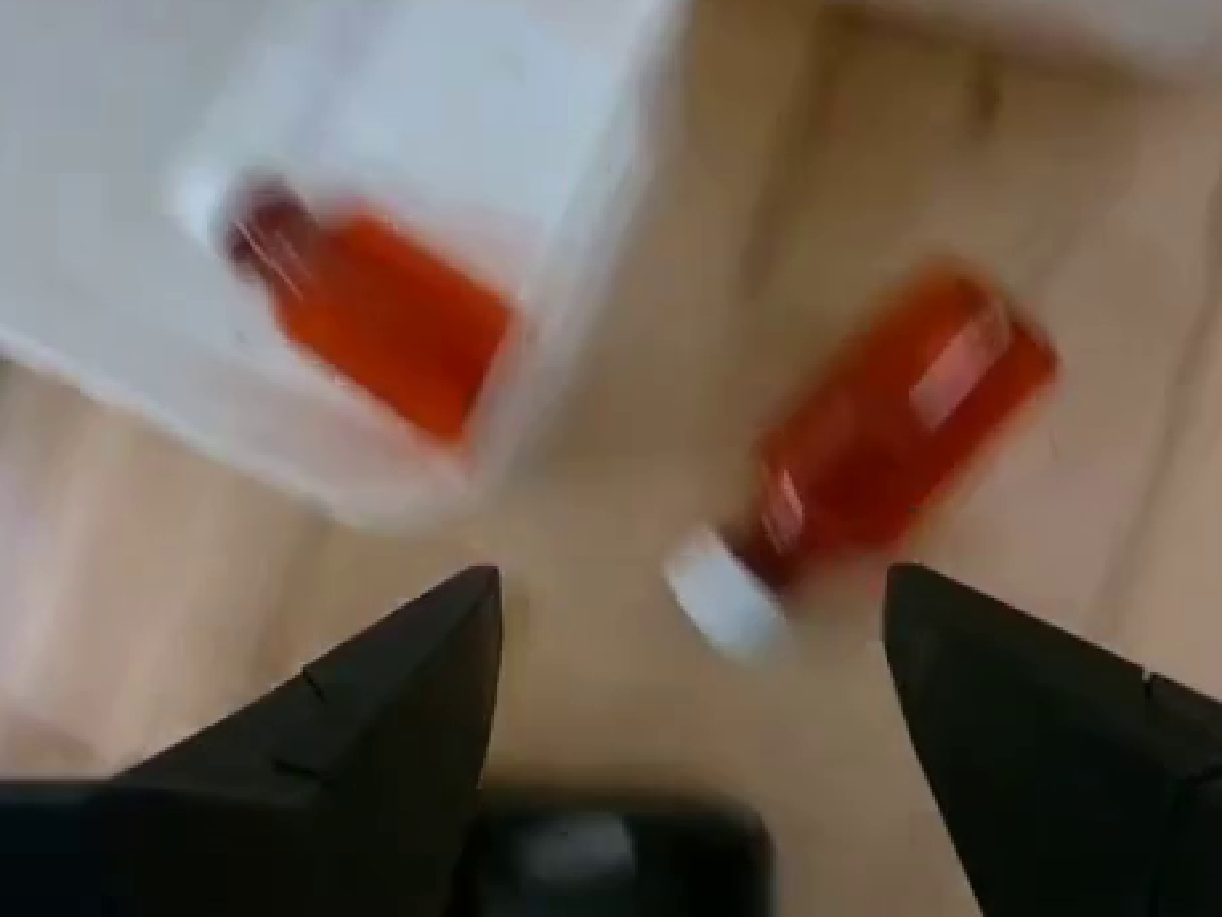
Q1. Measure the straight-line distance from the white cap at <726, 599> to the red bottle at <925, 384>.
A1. 6.9 cm

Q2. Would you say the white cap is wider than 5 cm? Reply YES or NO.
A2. NO

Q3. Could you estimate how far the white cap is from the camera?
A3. 20.9 cm

